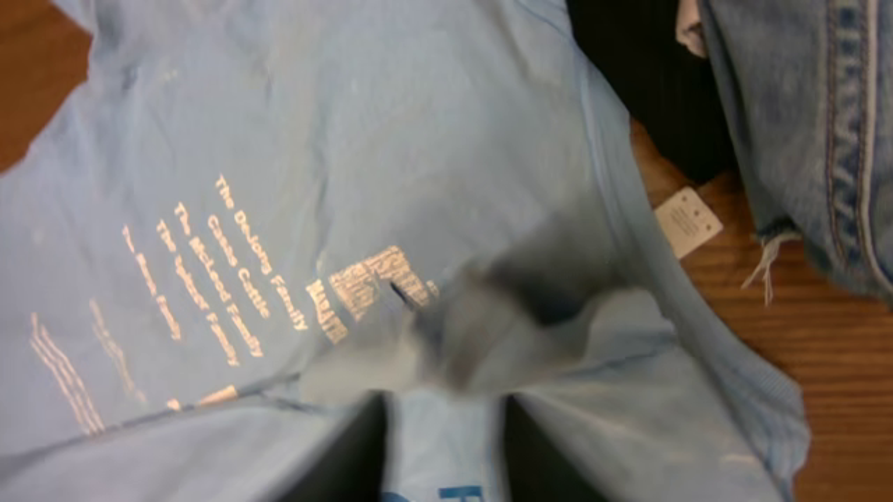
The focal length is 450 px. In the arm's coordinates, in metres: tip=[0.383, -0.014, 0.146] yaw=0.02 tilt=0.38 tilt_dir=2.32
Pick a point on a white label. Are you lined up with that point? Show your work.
White label: pixel (688, 221)
Where the gripper would land: (519, 274)
Error right in the picture: about 0.081 m
Error up in the picture: about 0.031 m
Picture right, in the arm's axes = (cos(yaw), sin(yaw)) = (cos(0.02), sin(0.02)) = (1.000, 0.020)
Picture up, in the arm's axes = (-sin(yaw), cos(yaw)) = (-0.020, 1.000)
Move = error right * picture right + error up * picture up = 0.081 * (1.000, 0.020) + 0.031 * (-0.020, 1.000) = (0.080, 0.033) m
New position = tip + move = (0.383, -0.014) + (0.080, 0.033) = (0.463, 0.019) m
Length of the move = sqrt(0.080^2 + 0.033^2) = 0.087 m
Lined up (within 0.02 m)? 0.087 >= 0.02, so no
